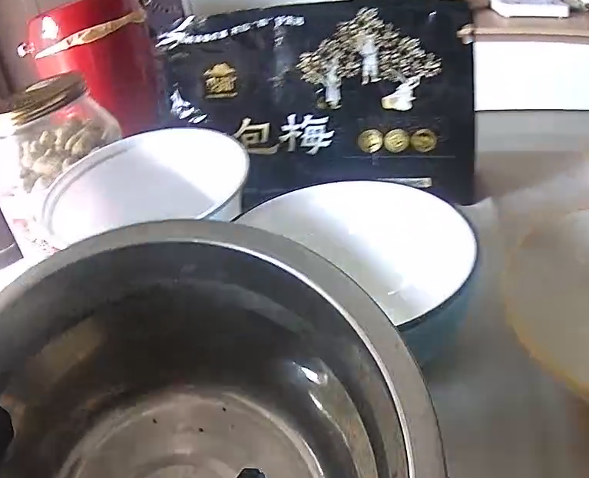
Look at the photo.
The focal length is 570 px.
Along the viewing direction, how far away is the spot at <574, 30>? About 1.443 m.
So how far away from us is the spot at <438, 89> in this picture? About 0.402 m.
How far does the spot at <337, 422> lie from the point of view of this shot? About 0.146 m.
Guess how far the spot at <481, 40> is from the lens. About 1.466 m.
